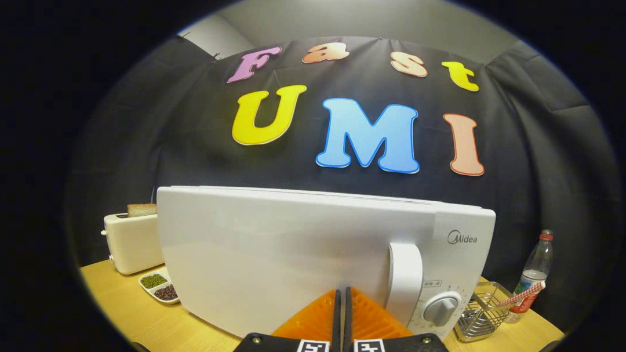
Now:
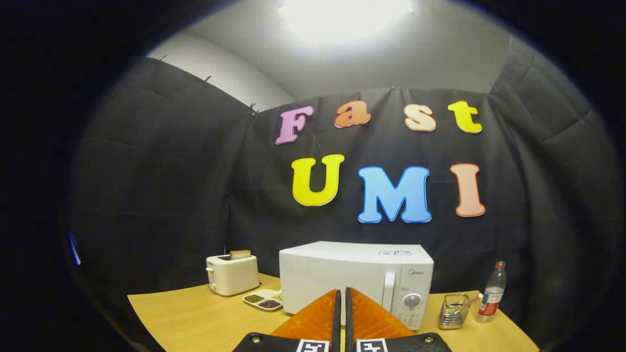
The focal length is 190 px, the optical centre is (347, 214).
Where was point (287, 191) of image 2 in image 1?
[225, 130]
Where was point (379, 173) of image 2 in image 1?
[352, 105]
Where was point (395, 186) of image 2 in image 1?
[372, 123]
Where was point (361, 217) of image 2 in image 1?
[321, 159]
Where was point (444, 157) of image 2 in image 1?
[436, 104]
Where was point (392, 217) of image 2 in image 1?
[365, 162]
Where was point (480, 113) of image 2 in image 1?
[477, 77]
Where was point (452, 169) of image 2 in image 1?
[446, 117]
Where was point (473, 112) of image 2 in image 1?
[469, 73]
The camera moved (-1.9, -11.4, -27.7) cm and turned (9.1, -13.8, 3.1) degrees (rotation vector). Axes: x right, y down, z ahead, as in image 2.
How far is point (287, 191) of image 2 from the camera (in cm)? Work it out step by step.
In image 1: (225, 130)
Lens distortion: too large to triangulate
Depth ≈ 103.4 cm
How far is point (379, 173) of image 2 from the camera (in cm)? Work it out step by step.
In image 1: (352, 105)
Lens distortion: too large to triangulate
Depth ≈ 91.0 cm
